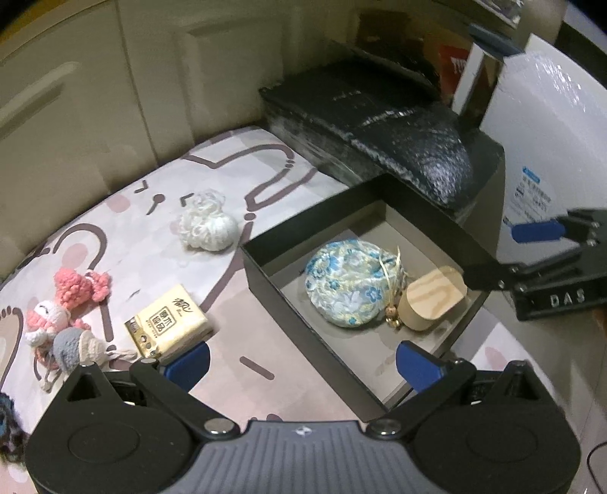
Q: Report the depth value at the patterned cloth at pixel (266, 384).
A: ~0.240 meters.
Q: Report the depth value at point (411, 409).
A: ~0.066 meters.
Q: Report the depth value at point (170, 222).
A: ~0.337 meters.
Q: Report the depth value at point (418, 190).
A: ~0.297 meters.
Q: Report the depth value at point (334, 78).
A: ~0.404 meters.
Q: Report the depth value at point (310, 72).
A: ~0.420 meters.
